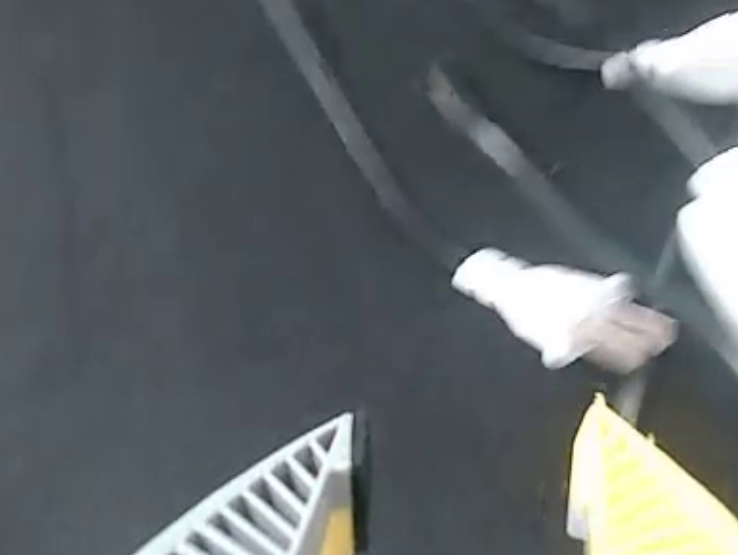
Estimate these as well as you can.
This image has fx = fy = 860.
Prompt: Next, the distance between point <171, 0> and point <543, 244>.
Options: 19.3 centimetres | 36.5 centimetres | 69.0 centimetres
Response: 19.3 centimetres

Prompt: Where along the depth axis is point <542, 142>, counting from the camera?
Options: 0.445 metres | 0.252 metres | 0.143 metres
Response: 0.252 metres

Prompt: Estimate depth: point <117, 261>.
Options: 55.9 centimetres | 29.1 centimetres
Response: 29.1 centimetres

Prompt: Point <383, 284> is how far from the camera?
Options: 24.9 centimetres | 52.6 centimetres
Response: 24.9 centimetres

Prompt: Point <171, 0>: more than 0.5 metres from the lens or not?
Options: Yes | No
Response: No

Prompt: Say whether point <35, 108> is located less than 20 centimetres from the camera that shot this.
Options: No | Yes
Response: No

